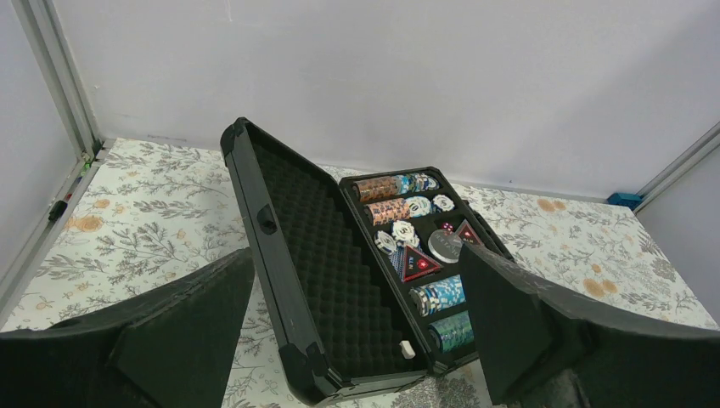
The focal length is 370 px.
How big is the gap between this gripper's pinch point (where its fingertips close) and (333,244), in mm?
334

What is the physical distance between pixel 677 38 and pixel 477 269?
735 millimetres

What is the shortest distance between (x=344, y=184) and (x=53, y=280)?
40.3cm

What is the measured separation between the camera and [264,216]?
0.34 meters

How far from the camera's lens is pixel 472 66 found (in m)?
0.60

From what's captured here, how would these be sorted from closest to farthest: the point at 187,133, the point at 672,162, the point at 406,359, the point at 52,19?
the point at 406,359 → the point at 52,19 → the point at 187,133 → the point at 672,162

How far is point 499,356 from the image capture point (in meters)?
0.11

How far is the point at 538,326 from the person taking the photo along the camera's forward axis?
0.09 meters

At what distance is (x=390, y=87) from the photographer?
0.61 m

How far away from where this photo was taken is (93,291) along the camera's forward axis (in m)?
0.45

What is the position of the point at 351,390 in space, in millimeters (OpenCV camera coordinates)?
(-9, 147, 293)

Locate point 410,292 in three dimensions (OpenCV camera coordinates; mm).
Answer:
(66, 115, 493)

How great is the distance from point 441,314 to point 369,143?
35.0 centimetres

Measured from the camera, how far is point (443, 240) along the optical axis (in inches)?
22.33

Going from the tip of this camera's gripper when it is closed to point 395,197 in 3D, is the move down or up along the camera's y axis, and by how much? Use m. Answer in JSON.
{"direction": "up", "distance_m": 0.036}

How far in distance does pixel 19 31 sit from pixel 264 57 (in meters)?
0.30

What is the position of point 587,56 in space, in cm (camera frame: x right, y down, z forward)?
(37.7, -25.3, 60.4)

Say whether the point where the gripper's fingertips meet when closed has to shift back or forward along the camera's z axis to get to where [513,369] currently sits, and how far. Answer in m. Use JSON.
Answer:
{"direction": "back", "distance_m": 0.051}

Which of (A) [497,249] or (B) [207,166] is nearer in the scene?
(A) [497,249]

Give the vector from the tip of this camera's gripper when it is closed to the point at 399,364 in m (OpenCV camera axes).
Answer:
(0.044, 0.157, 0.260)

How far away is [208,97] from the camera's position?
1.944 ft

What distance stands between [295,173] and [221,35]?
0.747 ft

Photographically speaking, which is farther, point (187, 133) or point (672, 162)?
point (672, 162)

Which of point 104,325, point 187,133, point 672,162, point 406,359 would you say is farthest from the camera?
point 672,162

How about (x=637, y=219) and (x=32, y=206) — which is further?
(x=637, y=219)

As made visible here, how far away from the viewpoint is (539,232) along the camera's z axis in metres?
0.73

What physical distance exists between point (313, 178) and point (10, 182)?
0.39 m
